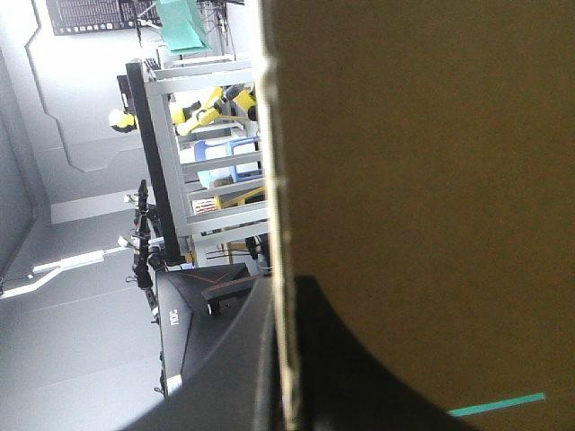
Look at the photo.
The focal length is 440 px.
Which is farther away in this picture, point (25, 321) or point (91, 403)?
point (25, 321)
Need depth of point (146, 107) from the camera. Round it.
about 5 feet
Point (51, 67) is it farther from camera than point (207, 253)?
yep
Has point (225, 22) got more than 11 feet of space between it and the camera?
yep
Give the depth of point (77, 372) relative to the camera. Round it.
about 10 feet
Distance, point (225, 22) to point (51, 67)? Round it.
about 7 feet
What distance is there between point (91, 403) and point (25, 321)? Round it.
about 4 feet
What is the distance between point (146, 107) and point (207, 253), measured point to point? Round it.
about 3 feet
